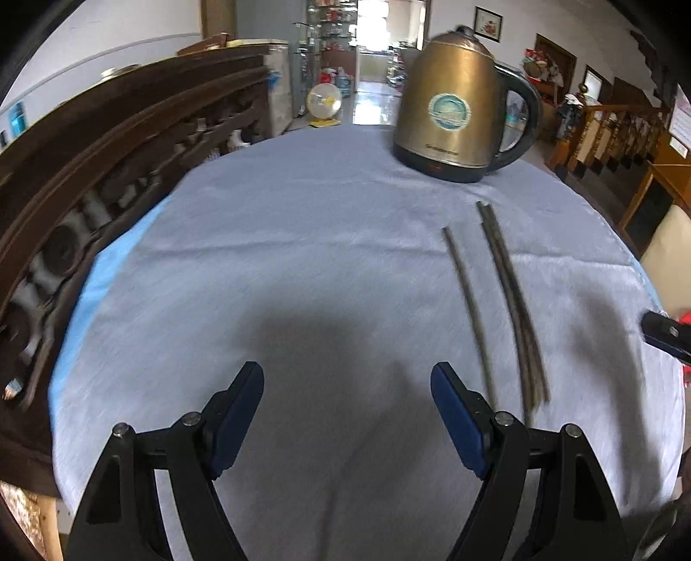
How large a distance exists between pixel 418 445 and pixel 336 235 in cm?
18.6

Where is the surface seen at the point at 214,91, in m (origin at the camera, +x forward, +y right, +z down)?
(0.346, -0.250, -0.392)

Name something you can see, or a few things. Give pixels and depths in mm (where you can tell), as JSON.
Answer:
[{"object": "wooden stair railing", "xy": [613, 129]}, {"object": "round dining table", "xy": [302, 241], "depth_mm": 234}, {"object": "chopsticks", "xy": [509, 297], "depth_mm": 202}, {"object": "brass-coloured electric kettle", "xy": [453, 108], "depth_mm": 242}]

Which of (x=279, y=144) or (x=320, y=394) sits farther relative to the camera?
(x=279, y=144)

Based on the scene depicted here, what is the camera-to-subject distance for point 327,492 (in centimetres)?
12.0

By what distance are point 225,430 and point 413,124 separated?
1.211ft

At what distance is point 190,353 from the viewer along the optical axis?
0.542ft

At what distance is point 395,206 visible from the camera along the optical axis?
0.272 metres

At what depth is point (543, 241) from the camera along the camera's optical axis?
25.6 cm

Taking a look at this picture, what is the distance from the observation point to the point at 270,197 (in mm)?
277

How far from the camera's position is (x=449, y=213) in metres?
0.270

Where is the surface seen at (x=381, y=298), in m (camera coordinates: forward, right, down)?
(0.200, 0.027, 0.001)

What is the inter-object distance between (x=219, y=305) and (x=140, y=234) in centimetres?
17.1

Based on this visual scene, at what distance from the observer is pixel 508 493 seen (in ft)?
0.135

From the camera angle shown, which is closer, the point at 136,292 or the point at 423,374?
the point at 423,374

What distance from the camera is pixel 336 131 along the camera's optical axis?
418mm

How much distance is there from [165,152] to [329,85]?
224.1 cm

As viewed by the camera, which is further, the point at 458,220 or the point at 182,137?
the point at 182,137
